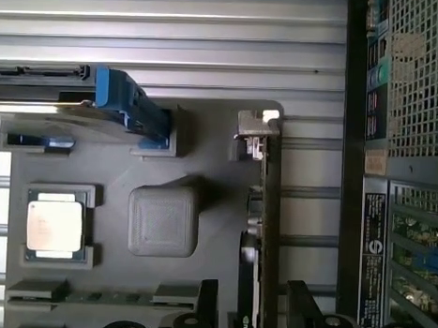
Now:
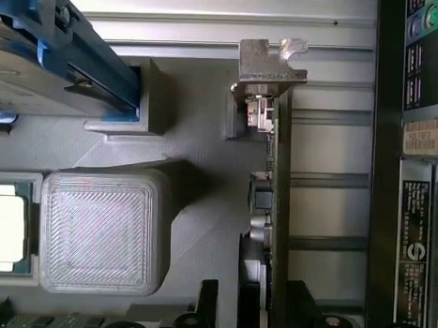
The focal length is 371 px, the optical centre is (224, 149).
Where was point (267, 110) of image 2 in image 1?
[259, 145]
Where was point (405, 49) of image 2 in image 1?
[367, 94]
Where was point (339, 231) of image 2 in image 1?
[317, 232]
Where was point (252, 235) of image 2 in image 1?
[249, 231]
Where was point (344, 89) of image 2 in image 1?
[322, 122]
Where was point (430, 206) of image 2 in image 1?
[386, 212]
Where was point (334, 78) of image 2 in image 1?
[314, 113]
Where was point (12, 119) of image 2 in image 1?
[71, 144]
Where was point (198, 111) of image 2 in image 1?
[210, 139]
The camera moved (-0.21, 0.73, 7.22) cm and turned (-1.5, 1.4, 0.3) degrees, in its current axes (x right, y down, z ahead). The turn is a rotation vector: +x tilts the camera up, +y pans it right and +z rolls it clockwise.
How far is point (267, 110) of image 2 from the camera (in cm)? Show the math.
Same point in image 1: (259, 145)
Lens distortion: small
Corrected for the turn = (259, 145) rotated by (1.5, -1.4, -0.3) degrees = (250, 135)
Parallax in y = 135 - 110 = 25 px
Pixels from centre = 135 - 149 = -14 px
Depth = (focal length * move down - pixels from centre * move ahead) / parallax = (371 * 0.73 - (-14) * 7.22) / 25 = (270.83 - (-101.08)) / 25 = 371.91 / 25 = 14.9 cm
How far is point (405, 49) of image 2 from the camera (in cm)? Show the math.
Same point in image 1: (367, 94)
Lens distortion: small
Corrected for the turn = (367, 94) rotated by (1.5, -1.4, -0.3) degrees = (357, 84)
Parallax in x = 357 - 405 = -48 px
Pixels from centre = 357 - 224 = 133 px
Depth = (focal length * move right - pixels from centre * move ahead) / parallax = (371 * (-0.21) - 133 * 7.22) / (-48) = (-77.91 - 960.26) / (-48) = -1038.17 / (-48) = 21.6 cm
